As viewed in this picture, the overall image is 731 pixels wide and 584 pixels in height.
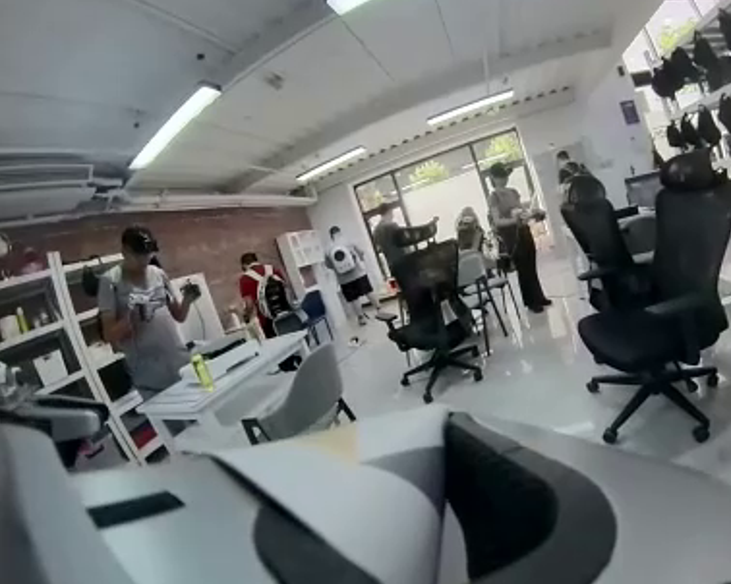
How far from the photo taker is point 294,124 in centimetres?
332.6

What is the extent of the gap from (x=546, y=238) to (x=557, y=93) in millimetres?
2454

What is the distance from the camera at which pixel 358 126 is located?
350.6 centimetres

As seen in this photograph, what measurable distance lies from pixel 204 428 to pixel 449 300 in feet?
4.938

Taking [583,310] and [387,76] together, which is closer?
[583,310]

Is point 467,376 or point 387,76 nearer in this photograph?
point 467,376

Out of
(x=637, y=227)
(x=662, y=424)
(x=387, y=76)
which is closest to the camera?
(x=662, y=424)

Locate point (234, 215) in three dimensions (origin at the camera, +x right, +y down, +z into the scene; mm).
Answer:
(-2192, -1218, 4796)

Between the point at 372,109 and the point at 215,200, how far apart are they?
8.275 ft

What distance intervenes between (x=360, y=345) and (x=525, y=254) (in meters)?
2.274

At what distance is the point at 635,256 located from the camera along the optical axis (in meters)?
1.454

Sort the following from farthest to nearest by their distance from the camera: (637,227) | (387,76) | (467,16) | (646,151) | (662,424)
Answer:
1. (646,151)
2. (387,76)
3. (467,16)
4. (637,227)
5. (662,424)

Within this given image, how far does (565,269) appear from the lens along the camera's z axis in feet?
11.138

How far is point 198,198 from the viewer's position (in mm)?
3858

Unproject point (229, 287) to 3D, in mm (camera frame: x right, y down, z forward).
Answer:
(-2062, -58, 4454)

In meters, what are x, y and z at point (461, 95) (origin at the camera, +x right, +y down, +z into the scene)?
(1.169, -2.684, 3.324)

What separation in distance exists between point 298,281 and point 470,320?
148.61 inches

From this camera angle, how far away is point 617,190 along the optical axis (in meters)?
3.428

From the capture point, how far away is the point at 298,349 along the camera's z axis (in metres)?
1.648

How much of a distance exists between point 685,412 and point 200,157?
4.838 m

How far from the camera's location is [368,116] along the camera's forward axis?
11.213 ft

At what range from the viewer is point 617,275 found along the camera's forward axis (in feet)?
3.618

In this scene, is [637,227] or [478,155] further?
[478,155]
